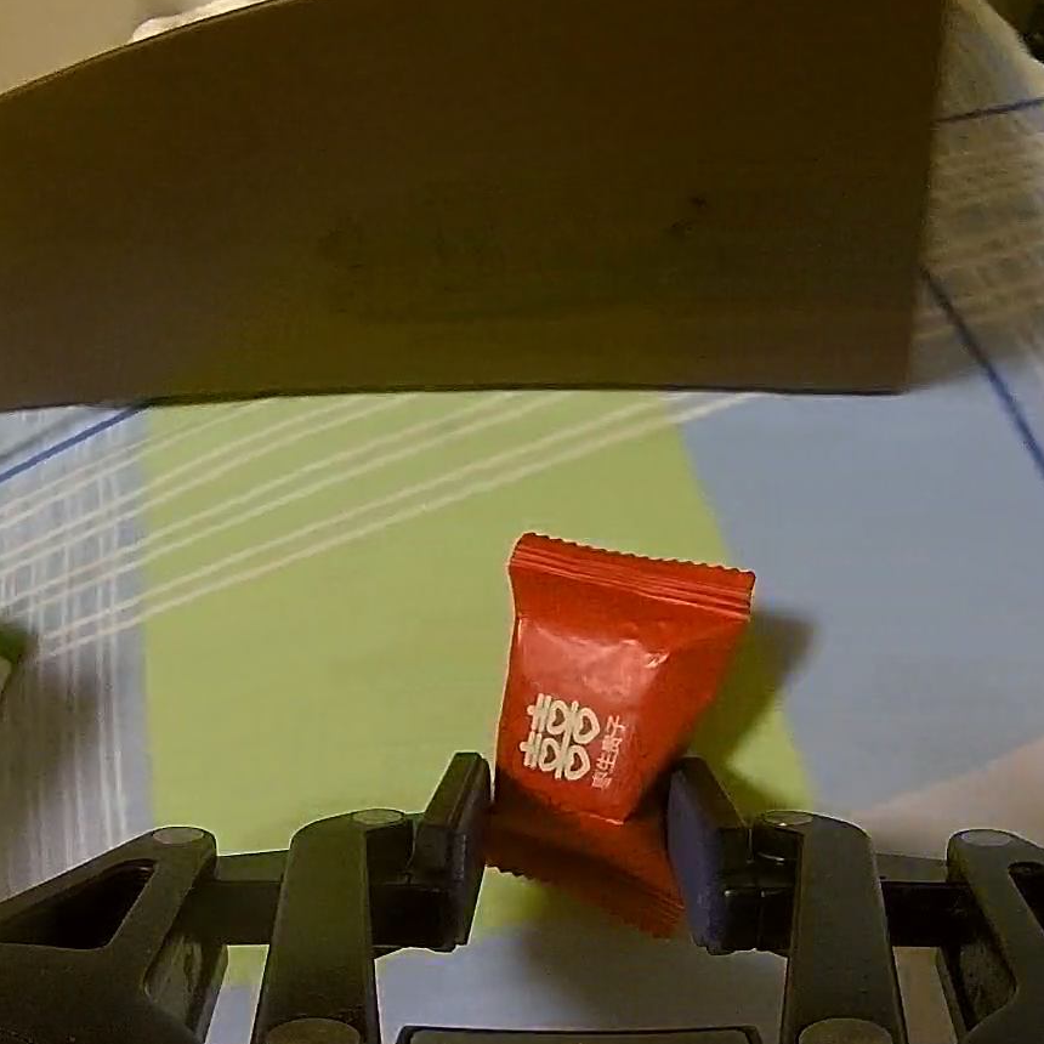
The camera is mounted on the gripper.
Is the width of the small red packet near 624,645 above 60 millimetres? No
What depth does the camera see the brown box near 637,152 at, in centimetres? About 14 centimetres.
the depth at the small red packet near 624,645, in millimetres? Around 140 millimetres.
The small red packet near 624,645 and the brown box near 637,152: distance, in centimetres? Best guess: 8 centimetres.
